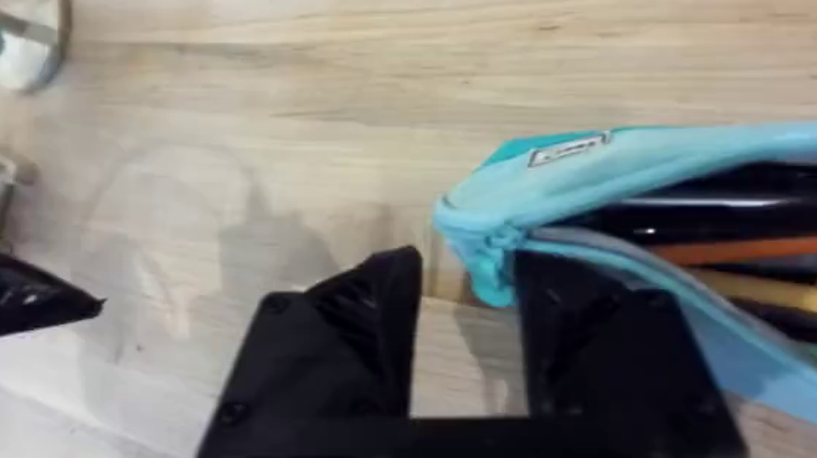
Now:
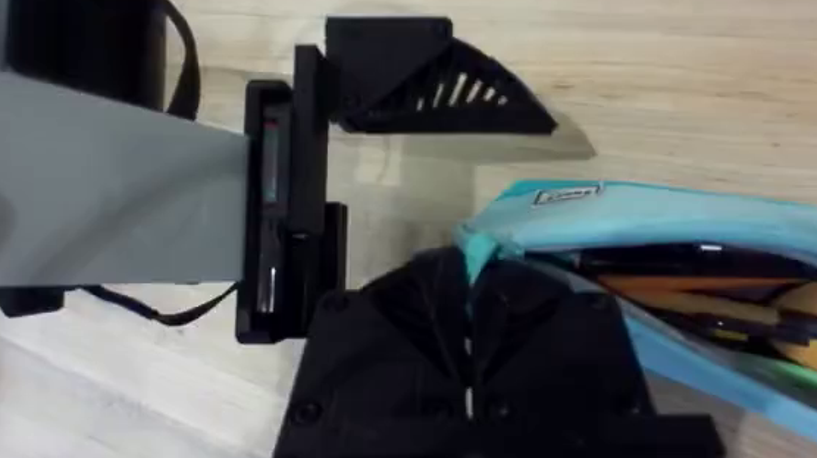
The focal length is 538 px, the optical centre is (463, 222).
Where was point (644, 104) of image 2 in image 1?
[649, 41]
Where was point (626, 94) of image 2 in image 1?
[627, 31]
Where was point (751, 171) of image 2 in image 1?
[787, 111]
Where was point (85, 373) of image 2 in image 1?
[44, 399]
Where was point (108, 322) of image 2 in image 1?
[62, 341]
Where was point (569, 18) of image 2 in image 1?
out of view
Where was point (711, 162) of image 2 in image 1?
[737, 104]
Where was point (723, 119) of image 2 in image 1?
[748, 51]
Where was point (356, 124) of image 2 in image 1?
moved
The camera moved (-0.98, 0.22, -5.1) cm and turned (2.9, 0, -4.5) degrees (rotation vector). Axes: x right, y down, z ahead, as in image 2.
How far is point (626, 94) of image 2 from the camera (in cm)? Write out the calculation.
In image 1: (627, 31)
Lens distortion: small
Corrected for the turn = (627, 31) rotated by (-2.9, 0, 4.5) degrees = (638, 74)
Shift in y = 74 - 94 = -20 px
Pixels from centre = 74 - 222 = -148 px
Depth = (focal length * move down - pixels from centre * move ahead) / shift = (538 * 0.22 - (-148) * (-5.1)) / (-20) = (118.36 - 754.8) / (-20) = -636.44 / (-20) = 31.8 cm
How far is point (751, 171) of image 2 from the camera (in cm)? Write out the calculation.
In image 1: (787, 111)
Lens distortion: small
Corrected for the turn = (787, 111) rotated by (-2.9, 0, 4.5) degrees = (791, 165)
Shift in x = 791 - 751 = 40 px
Pixels from centre = 791 - 463 = 328 px
Depth = (focal length * move right - pixels from centre * move ahead) / shift = (538 * (-0.98) - 328 * (-5.1)) / 40 = (-527.24 - (-1672.8)) / 40 = 1145.56 / 40 = 28.6 cm
